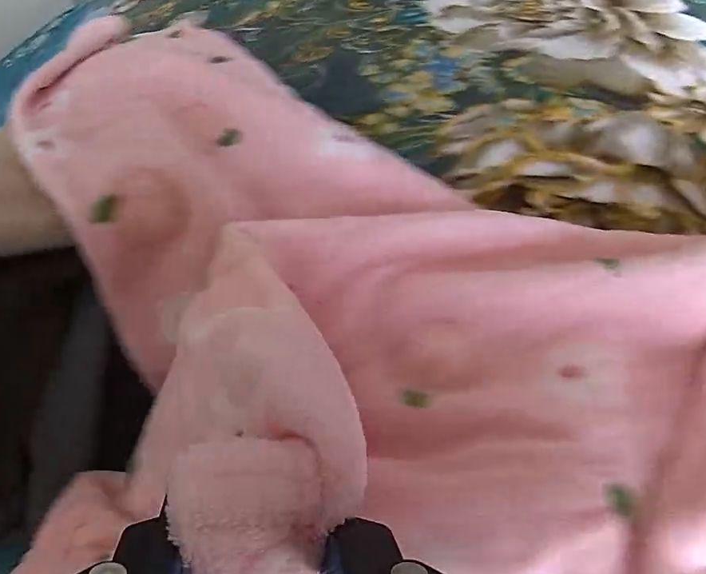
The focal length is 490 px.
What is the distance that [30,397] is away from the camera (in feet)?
0.769

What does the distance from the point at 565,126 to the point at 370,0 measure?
27.5 centimetres

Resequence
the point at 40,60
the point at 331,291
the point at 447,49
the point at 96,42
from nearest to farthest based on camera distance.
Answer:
the point at 331,291, the point at 96,42, the point at 447,49, the point at 40,60

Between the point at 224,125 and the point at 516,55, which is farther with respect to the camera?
the point at 516,55

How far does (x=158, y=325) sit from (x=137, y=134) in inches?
4.25

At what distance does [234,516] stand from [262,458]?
14 millimetres

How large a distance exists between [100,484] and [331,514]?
17.0cm

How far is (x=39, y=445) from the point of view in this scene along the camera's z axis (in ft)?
0.748

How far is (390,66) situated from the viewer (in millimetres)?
388

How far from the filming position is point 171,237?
22.4 centimetres

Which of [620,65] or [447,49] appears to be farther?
[447,49]

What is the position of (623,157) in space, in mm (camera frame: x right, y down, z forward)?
(178, -87, 279)

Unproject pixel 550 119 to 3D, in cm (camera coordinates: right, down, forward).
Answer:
(14.0, -11.8, 31.1)

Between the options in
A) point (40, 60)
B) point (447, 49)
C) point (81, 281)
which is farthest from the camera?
point (40, 60)

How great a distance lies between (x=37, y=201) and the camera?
0.233 m

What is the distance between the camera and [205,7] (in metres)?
0.596

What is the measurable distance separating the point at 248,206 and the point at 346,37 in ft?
0.919

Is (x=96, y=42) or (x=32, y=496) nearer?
(x=32, y=496)

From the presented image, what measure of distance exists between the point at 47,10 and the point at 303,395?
152.5cm

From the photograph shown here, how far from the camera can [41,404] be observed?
0.233 m

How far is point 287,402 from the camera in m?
0.105

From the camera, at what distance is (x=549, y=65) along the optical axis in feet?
1.116

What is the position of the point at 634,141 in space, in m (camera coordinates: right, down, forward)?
(0.192, -0.102, 0.283)
